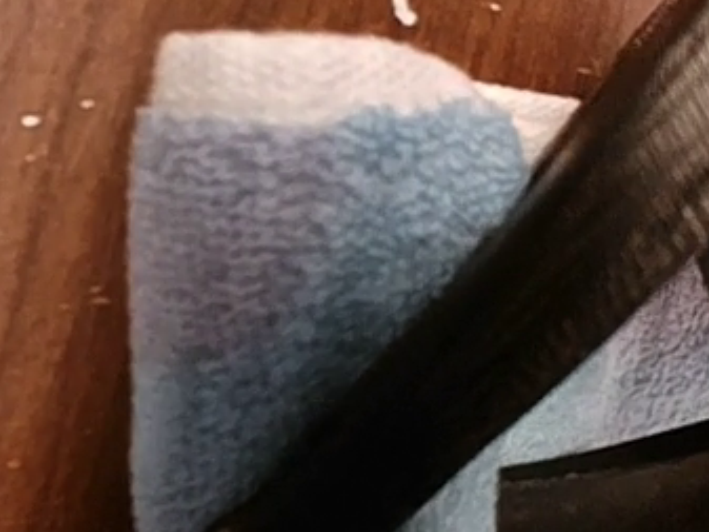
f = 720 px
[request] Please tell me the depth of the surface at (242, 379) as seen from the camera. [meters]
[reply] Approximately 0.069 meters.
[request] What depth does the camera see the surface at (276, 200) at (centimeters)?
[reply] Approximately 6.6 centimeters.
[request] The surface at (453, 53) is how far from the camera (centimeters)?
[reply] Approximately 9.3 centimeters.
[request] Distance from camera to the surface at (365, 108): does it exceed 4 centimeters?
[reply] Yes.
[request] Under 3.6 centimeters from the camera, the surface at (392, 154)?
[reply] No.
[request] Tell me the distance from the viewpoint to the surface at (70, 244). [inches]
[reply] Approximately 2.9 inches.
